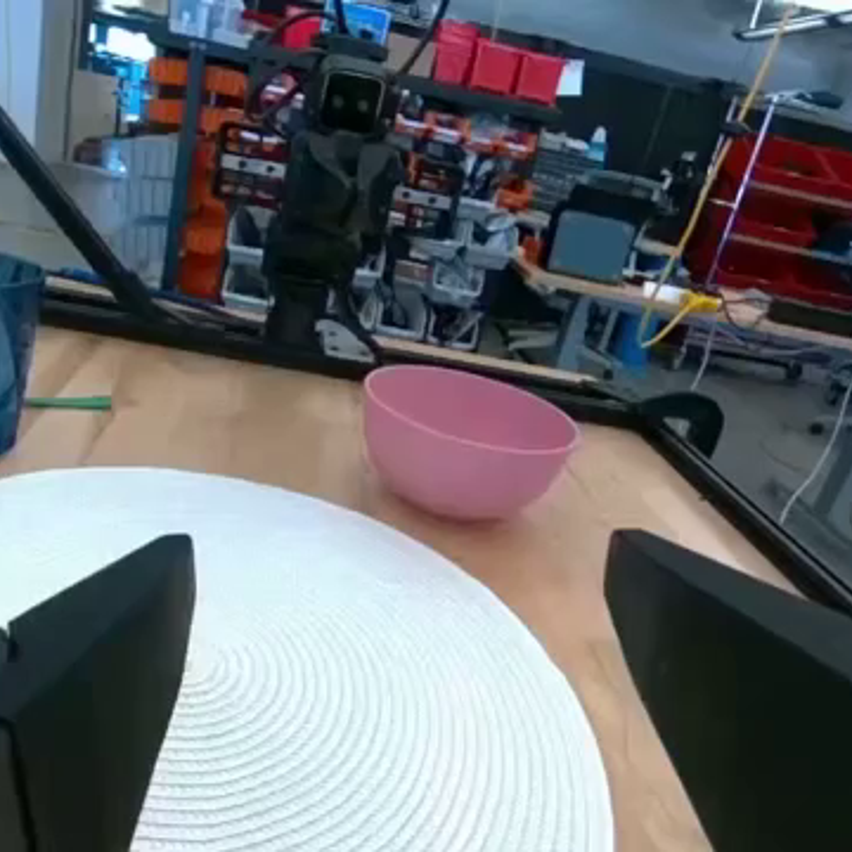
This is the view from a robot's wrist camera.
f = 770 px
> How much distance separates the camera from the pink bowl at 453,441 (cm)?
45.9 centimeters
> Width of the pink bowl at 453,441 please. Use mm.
126 millimeters
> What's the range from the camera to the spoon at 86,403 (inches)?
22.7 inches
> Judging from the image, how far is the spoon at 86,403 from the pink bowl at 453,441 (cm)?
28.3 centimeters
